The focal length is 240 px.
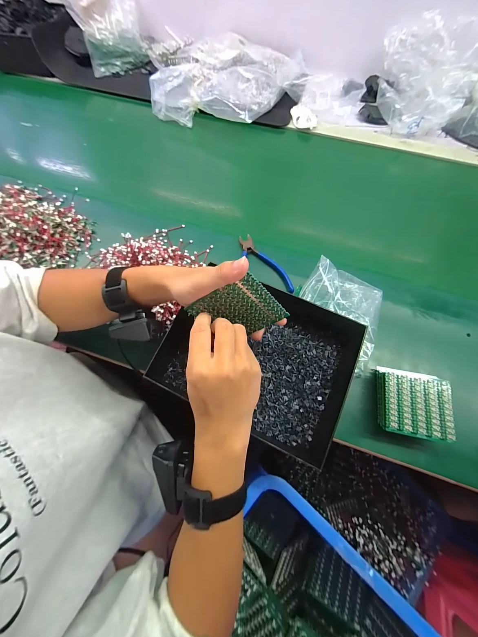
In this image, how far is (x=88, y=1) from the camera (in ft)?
2.202

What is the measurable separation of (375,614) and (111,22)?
4.905ft

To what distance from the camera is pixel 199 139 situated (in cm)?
61.4

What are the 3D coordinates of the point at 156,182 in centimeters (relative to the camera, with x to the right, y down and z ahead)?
(-24.7, -40.6, 71.0)

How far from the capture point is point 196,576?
0.816ft

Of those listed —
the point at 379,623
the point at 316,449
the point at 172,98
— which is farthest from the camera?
the point at 172,98

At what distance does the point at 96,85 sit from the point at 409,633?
1.494 meters

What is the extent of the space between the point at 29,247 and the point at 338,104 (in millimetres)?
815

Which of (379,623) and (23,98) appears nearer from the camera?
(379,623)

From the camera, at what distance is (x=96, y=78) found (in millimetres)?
714

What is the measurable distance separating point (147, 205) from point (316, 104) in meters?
0.564

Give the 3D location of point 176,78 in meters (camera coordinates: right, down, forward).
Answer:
(-0.148, -0.569, 0.562)

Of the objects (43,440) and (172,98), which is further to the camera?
(172,98)

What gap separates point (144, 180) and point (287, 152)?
42.4cm

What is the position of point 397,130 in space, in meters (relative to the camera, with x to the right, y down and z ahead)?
(0.418, -0.495, 0.624)

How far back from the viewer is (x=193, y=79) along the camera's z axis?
56.3cm

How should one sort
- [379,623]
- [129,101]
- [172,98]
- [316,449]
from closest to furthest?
[316,449] → [379,623] → [172,98] → [129,101]

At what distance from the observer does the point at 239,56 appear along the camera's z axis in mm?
621

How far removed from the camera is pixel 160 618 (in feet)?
0.653

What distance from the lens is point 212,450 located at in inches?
8.76

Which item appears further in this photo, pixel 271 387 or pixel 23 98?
pixel 23 98

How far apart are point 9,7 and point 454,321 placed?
1375 millimetres

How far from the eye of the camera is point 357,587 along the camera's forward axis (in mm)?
431
